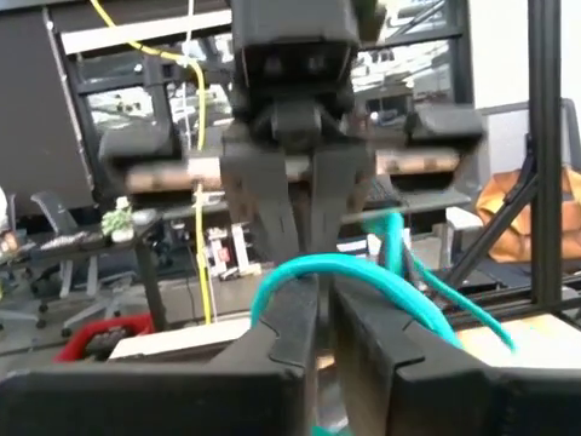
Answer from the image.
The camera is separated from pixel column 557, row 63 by 55.6 centimetres.
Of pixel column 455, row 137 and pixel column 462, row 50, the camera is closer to pixel column 455, row 137.
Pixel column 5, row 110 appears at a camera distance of 291.2 centimetres.
